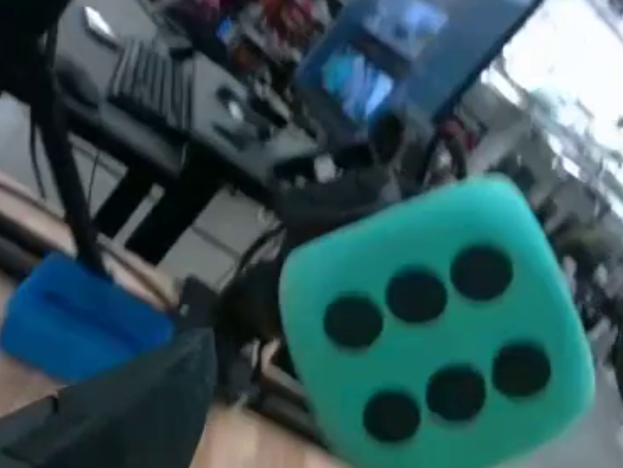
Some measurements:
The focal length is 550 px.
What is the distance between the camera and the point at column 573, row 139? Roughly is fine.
416 cm
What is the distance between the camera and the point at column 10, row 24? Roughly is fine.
53 cm
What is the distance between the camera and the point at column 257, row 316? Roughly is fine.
66 cm
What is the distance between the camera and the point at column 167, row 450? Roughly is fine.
9 cm
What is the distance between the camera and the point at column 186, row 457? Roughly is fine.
10 cm
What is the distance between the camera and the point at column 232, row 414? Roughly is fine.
69 cm
